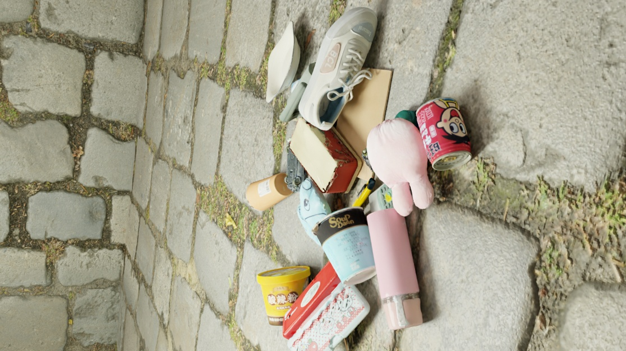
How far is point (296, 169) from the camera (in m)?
1.176
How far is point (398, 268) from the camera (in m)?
0.825
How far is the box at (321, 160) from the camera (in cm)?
103.5
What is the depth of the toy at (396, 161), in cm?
84.0
